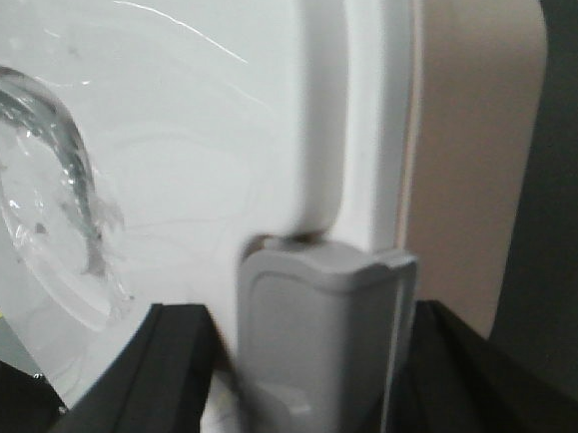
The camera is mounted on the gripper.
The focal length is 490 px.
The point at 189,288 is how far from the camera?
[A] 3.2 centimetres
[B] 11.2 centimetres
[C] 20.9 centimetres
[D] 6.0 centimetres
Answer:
B
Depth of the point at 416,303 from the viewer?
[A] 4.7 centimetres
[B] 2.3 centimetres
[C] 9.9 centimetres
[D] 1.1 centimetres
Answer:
C
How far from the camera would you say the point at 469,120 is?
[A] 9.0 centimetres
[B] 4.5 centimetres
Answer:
A
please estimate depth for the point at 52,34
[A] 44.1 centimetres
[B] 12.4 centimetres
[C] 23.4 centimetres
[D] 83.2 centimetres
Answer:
B
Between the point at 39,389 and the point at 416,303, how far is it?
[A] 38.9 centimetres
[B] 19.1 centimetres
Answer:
A
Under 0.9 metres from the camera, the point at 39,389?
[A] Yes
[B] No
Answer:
A
